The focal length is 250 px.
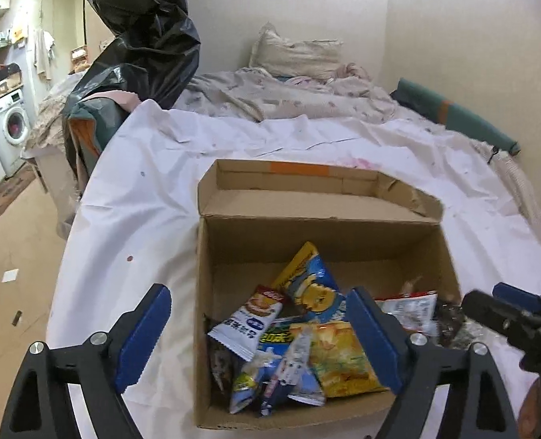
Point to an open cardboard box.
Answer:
(320,229)

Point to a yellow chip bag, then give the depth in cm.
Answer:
(344,357), 18.6 cm

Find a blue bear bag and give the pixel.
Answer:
[308, 285]

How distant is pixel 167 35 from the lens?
0.609 meters

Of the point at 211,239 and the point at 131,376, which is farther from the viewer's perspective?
the point at 211,239

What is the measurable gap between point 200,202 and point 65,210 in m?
0.590

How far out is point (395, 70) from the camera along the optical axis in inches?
52.79

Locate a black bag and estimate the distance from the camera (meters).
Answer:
[145, 34], 0.626 meters

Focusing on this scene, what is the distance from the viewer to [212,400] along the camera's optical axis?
187mm

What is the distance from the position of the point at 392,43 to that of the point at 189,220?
1836mm

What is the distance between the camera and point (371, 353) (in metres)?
0.080

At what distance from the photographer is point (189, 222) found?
404 millimetres

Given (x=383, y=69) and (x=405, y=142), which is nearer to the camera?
(x=405, y=142)

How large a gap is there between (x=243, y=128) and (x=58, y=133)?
592mm

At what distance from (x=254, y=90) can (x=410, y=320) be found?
3.573 ft

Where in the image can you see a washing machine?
[13, 130]

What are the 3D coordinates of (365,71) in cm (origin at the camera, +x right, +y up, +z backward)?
(61.1, 92.9, -127.0)

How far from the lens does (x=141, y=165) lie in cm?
41.1

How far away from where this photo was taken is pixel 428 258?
271mm

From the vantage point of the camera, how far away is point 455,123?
3.071 feet

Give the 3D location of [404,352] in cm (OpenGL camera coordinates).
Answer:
(4.5, -4.4, -6.4)

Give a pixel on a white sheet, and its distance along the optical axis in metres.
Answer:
[137, 205], 0.372 metres
